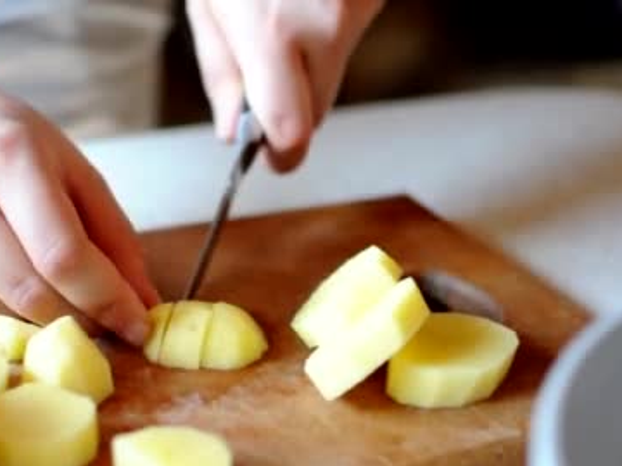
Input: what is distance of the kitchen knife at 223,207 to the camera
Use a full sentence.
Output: Seen from the camera, the kitchen knife at 223,207 lies at a depth of 80.3 centimetres.
